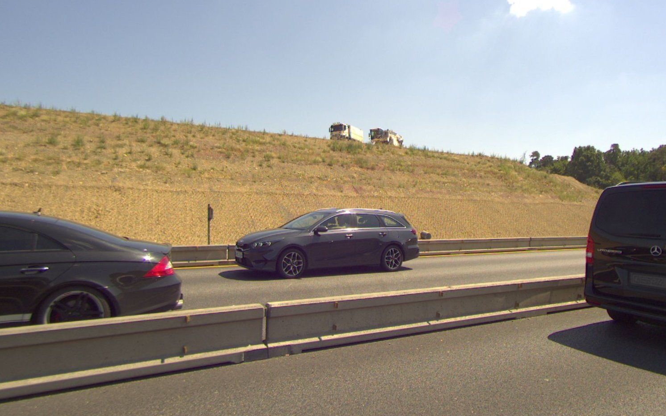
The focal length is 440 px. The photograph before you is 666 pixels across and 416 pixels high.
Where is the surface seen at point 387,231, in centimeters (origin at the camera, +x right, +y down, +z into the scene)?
(134, 55, 1061)

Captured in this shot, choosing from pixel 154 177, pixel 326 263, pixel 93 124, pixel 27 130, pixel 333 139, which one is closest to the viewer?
pixel 326 263

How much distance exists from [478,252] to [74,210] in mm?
28084

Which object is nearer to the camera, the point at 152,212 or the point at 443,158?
the point at 152,212

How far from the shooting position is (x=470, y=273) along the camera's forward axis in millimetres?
10010

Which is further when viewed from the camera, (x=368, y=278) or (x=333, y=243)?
(x=333, y=243)

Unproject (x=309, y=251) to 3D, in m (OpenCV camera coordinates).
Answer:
(-0.50, 0.93, 9.78)

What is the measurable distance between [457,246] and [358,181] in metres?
33.8

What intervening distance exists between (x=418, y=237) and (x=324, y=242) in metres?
2.70

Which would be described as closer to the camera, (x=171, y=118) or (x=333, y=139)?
(x=171, y=118)

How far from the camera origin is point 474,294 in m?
5.84

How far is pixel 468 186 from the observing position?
5670cm

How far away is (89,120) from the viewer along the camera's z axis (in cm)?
4708

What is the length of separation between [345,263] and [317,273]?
0.97 metres

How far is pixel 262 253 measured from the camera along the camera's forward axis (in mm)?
9696

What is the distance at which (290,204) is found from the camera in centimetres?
4005

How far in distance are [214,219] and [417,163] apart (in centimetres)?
3803

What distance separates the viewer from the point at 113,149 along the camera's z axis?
4338cm

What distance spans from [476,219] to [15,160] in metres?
44.2

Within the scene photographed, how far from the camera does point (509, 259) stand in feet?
41.2

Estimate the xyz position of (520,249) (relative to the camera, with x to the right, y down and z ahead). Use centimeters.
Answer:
(683, 144, 1576)

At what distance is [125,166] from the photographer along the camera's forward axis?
137ft

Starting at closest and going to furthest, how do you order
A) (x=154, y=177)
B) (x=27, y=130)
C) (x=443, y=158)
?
(x=154, y=177) < (x=27, y=130) < (x=443, y=158)
